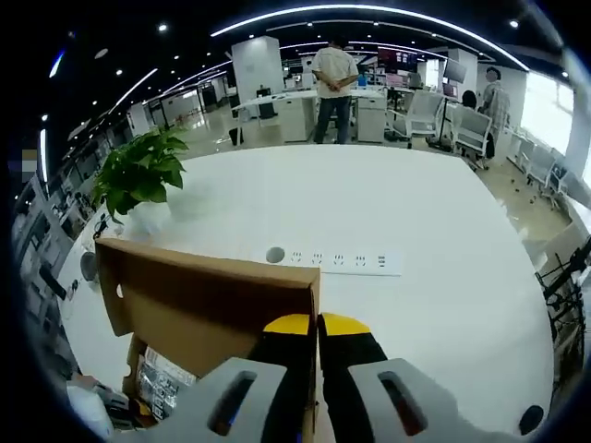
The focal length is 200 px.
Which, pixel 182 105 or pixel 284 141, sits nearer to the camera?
pixel 284 141

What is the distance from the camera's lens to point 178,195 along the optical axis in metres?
0.637

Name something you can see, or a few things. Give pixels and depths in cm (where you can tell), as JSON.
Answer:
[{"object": "potted plant", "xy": [138, 175]}, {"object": "white table", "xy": [435, 239], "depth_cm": 37.3}, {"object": "power strip", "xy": [337, 262], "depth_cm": 36.4}]

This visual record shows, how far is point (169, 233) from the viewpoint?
475mm

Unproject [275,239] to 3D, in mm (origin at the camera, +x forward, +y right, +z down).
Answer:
(421, -75, 31)

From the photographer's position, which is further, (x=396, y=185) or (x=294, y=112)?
(x=294, y=112)

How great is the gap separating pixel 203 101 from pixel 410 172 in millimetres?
6546

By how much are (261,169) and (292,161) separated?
0.115 meters

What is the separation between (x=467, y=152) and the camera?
2144mm

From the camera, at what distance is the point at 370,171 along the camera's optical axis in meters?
0.595

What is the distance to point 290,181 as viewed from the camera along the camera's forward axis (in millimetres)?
590

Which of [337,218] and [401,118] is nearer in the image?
[337,218]

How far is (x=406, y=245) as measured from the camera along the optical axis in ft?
1.226

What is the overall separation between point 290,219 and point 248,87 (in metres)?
5.412

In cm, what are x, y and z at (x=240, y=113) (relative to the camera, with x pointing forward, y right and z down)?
(386.1, -165.1, -265.3)

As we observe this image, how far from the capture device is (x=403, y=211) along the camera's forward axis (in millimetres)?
445

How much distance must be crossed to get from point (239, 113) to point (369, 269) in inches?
186.21

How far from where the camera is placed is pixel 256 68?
3.740m
